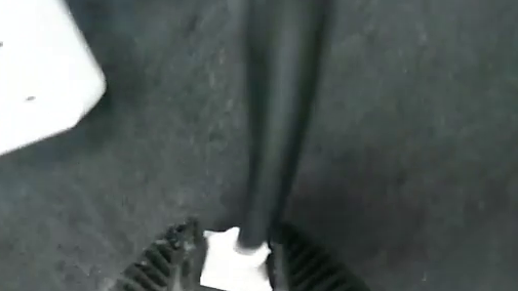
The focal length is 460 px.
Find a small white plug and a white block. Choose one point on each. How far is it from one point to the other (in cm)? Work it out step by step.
Small white plug: at (237, 264), depth: about 12.3 cm
White block: at (9, 76), depth: about 10.5 cm
Difference in the image plane: about 6.8 cm
Depth difference = 12.3 - 10.5 = 1.8 cm
Distance = sqrt(difference in the image plane^2 + depth difference^2) = sqrt(6.8^2 + 1.8^2) = 7.0 cm
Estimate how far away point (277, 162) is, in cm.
12.7
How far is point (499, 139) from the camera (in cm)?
12.4
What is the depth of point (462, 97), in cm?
11.9
